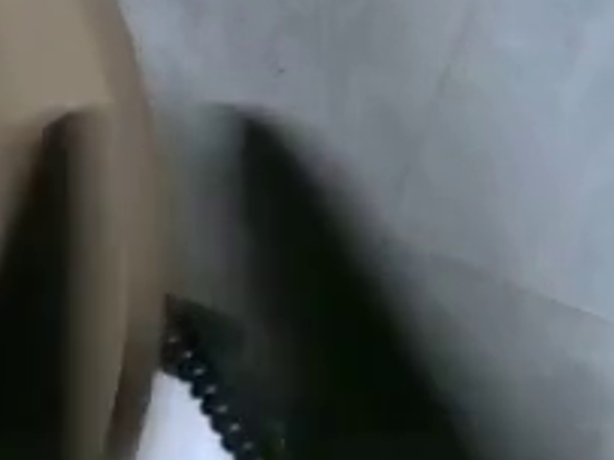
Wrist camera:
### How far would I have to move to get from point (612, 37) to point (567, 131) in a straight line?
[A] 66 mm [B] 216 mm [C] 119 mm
[A] 66 mm

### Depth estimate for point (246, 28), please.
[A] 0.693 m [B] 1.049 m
[A] 0.693 m

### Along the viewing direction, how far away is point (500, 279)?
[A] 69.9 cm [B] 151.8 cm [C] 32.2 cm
[A] 69.9 cm

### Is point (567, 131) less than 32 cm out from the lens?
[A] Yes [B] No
[B] No

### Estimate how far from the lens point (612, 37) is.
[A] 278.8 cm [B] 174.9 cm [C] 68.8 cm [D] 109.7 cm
[C] 68.8 cm

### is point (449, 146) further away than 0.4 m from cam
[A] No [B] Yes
[B] Yes

